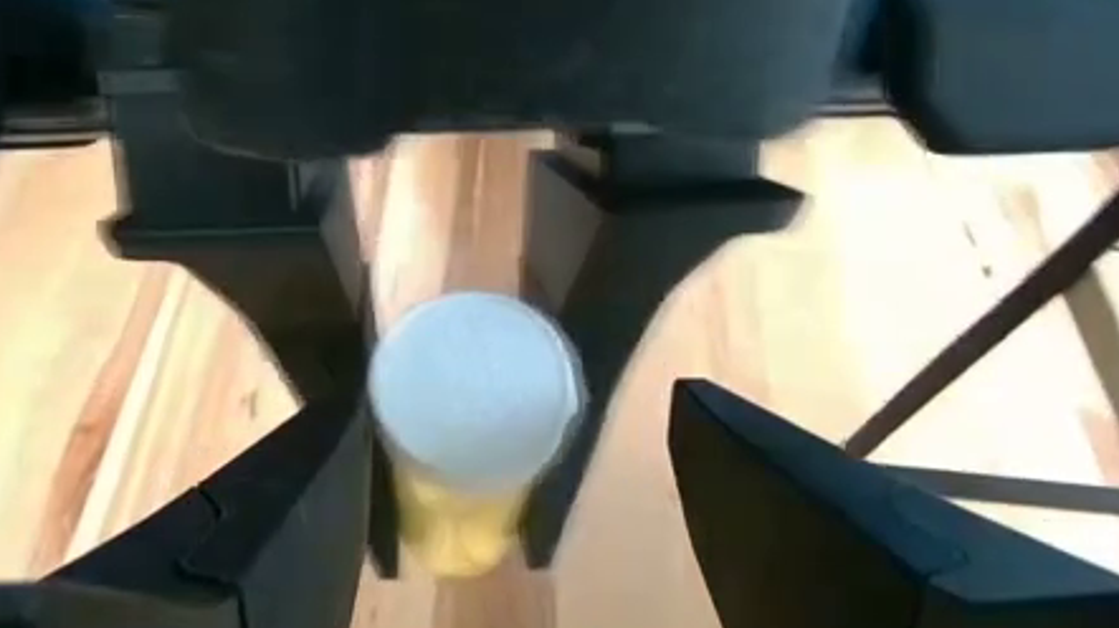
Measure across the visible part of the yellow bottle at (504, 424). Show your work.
Actual span ≈ 2.5 cm
Opposite edges: (392, 451), (582, 407)
Span in pixels = √((582 − 392)² + (451 − 407)²) = 195 px
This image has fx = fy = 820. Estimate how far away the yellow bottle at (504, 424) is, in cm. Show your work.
Depth = focal length × actual span / span in pixels = 820 × 2.5 / 195 = 10.5 cm
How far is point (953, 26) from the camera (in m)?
0.107
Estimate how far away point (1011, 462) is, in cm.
33.1
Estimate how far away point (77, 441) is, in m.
0.313
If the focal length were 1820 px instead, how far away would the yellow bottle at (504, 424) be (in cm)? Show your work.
Depth = focal length × actual span / span in pixels = 1820 × 2.5 / 195 = 23.3 cm
